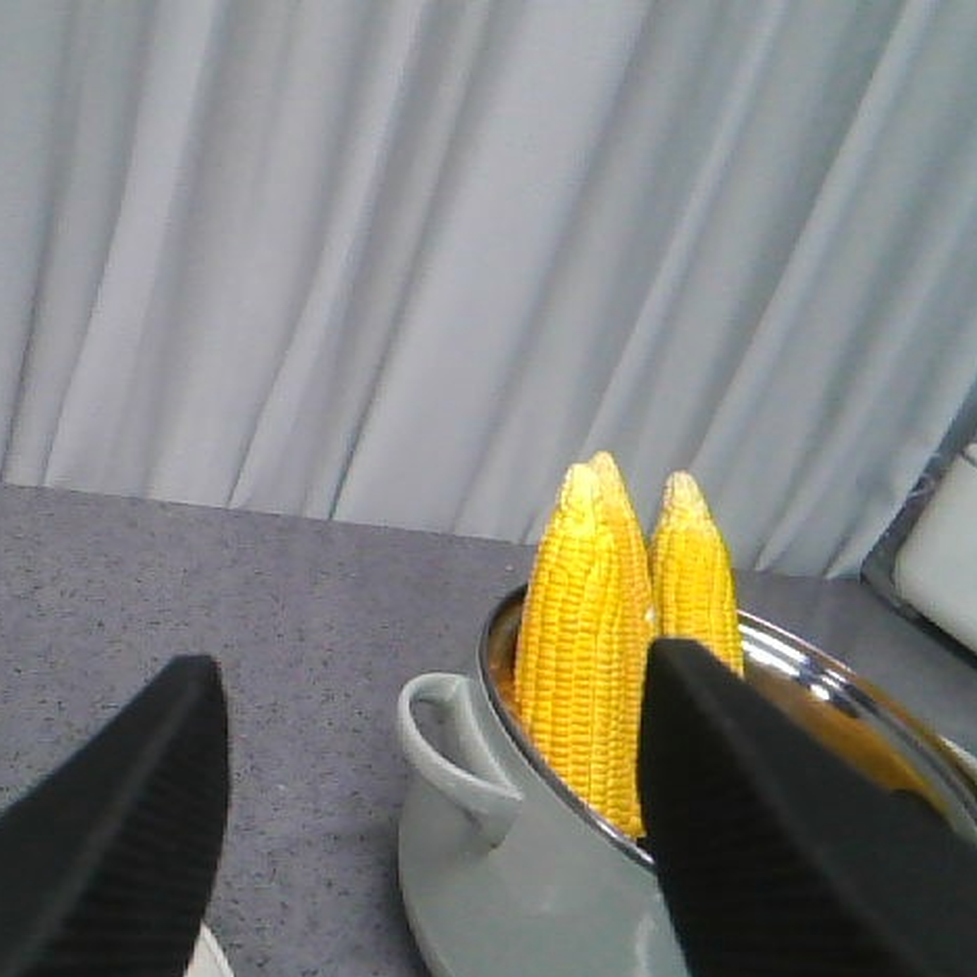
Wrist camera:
To be in line with the corn near <689, 554>, the fingertips should slide 13.7 cm right.
The displacement from the fingertips to the pot in the end-effector frame is 4.0 cm right, 21.6 cm down and 19.0 cm forward.
